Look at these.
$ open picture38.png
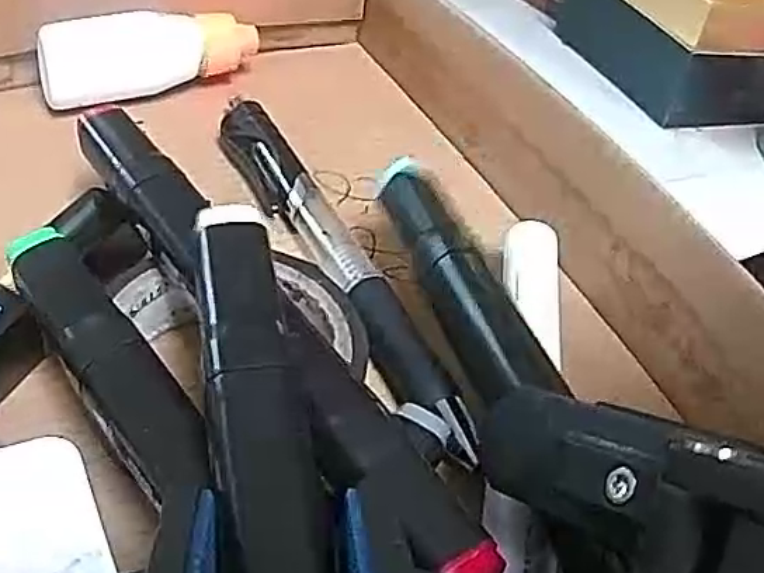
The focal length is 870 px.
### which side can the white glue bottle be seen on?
left

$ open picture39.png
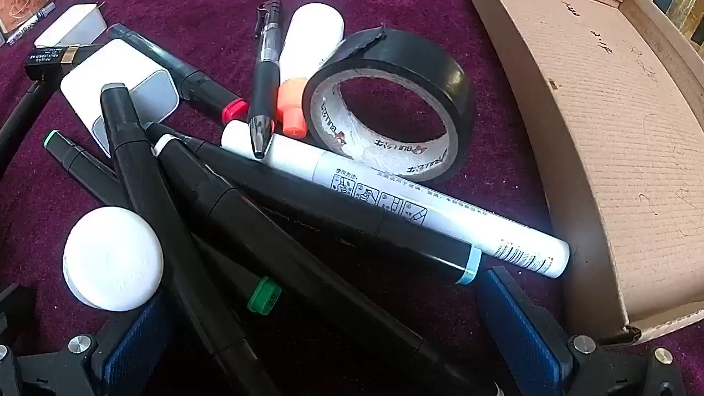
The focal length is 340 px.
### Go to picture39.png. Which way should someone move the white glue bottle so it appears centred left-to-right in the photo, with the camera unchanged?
left

